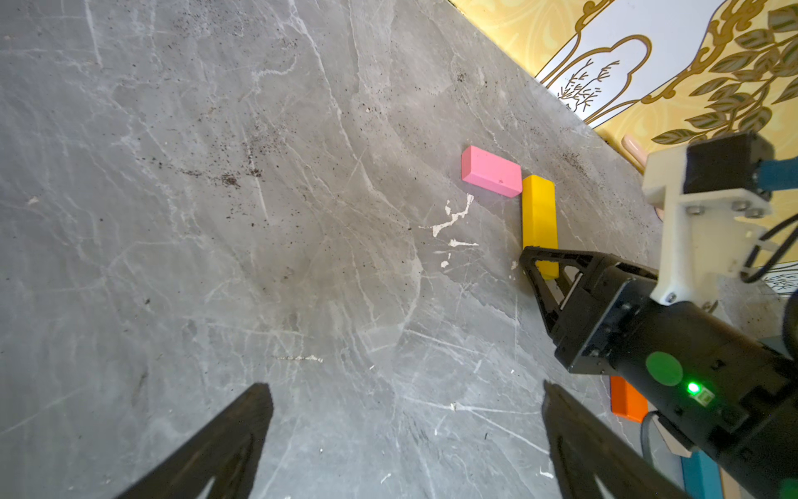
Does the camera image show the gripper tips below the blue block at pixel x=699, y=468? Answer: no
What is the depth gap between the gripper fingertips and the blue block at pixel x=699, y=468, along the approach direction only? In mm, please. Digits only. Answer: 78
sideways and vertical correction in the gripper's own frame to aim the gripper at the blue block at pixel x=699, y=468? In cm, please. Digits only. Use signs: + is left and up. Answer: -27.4, -20.2
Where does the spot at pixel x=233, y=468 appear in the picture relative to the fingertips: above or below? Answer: below
